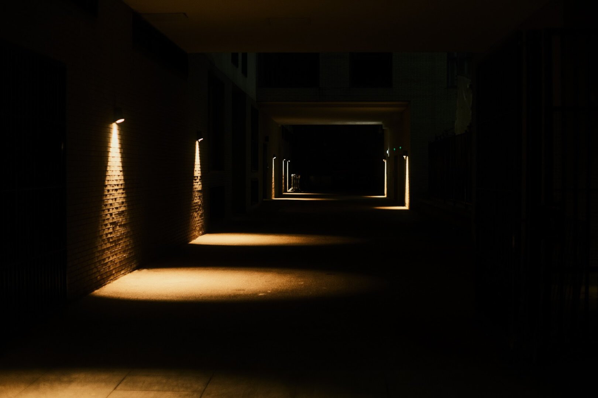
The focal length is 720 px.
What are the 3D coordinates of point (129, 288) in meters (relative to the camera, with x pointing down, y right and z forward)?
(1.12, -2.13, 9.05)

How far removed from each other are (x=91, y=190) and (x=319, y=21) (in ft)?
16.0

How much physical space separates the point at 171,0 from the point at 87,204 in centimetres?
339

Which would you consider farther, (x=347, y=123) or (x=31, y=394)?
(x=347, y=123)

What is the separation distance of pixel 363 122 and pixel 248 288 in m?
32.3

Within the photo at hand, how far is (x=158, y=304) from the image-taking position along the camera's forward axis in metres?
7.83

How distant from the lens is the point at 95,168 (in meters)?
8.82

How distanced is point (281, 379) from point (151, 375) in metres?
0.91

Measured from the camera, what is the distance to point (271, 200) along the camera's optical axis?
3484cm

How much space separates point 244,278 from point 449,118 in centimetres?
2007

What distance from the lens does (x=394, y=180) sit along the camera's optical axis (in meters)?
35.5

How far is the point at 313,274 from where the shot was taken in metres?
10.3

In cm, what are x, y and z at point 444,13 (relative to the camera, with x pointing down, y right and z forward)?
(-286, 224, 1108)

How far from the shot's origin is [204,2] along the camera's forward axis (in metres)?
10.3

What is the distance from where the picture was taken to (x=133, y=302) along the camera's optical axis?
26.1 feet

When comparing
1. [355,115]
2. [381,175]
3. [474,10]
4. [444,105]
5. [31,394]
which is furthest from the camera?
[381,175]

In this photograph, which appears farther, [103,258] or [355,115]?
[355,115]

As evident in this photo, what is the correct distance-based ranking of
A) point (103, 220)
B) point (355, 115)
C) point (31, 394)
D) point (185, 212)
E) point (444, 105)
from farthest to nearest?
point (355, 115) > point (444, 105) > point (185, 212) > point (103, 220) > point (31, 394)

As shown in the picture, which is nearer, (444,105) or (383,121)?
(444,105)

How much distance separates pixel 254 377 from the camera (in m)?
4.96

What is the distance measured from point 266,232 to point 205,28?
6.65m

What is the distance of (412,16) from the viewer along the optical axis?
37.0 feet

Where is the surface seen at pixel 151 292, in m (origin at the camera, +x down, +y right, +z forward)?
(1.13, -1.78, 8.66)
